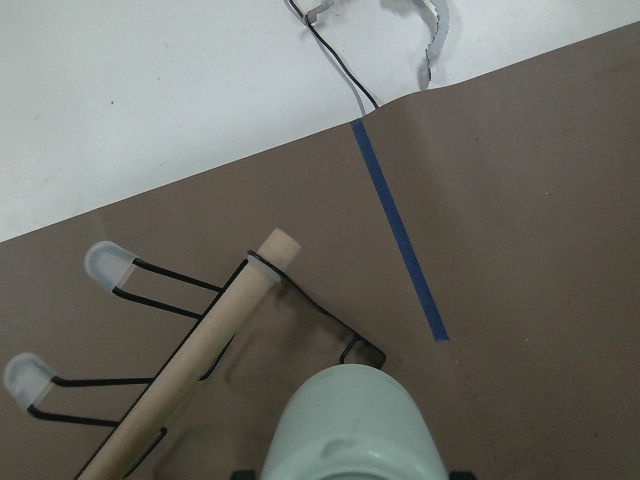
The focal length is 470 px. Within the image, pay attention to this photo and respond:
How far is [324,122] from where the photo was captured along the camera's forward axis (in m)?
0.515

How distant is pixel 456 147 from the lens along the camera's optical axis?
38.5 centimetres

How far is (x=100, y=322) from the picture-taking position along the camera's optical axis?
0.372 meters

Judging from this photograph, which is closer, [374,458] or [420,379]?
[374,458]

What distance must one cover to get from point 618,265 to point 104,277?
353mm

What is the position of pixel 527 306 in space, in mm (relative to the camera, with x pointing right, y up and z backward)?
(156, -48, -350)

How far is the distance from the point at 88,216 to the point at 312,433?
0.325 m

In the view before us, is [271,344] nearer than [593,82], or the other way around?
[271,344]

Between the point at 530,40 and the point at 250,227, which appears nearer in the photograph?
the point at 250,227

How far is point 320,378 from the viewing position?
18.7 cm

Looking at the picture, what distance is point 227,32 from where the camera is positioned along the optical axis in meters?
0.555

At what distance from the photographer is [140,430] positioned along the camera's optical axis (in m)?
0.178

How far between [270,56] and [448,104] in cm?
24.4

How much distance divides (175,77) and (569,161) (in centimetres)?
42.9

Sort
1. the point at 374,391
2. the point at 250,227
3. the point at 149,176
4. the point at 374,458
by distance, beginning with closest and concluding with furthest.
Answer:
the point at 374,458 → the point at 374,391 → the point at 250,227 → the point at 149,176

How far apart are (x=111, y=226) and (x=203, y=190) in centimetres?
8.3

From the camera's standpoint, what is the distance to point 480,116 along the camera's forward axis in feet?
1.277

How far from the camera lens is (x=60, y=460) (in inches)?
13.68

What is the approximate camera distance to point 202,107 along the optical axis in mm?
534

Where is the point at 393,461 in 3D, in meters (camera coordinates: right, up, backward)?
(0.022, -0.065, -0.138)

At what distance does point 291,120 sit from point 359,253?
21.8 centimetres

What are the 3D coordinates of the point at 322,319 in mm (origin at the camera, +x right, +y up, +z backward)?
(2, -59, -360)

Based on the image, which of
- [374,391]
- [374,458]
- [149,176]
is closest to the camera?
[374,458]
